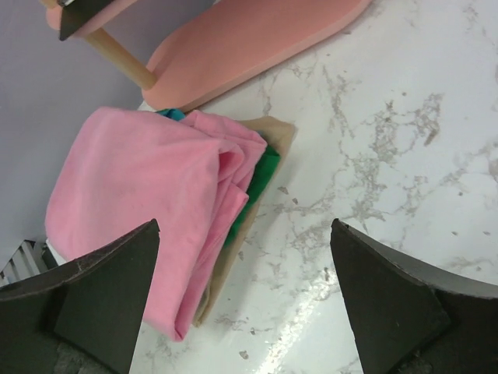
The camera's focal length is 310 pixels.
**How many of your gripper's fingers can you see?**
You can see two gripper fingers.

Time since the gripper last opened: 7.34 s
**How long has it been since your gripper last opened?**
It has been 7.34 seconds since the gripper last opened.

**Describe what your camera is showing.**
Between two dark gripper fingers, a pile of folded cloths with a pink one on top sits on a pale speckled surface, near a pink stand with a wooden post.

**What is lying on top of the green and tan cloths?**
A folded pink cloth

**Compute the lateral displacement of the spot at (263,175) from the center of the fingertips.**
22 mm to the right.

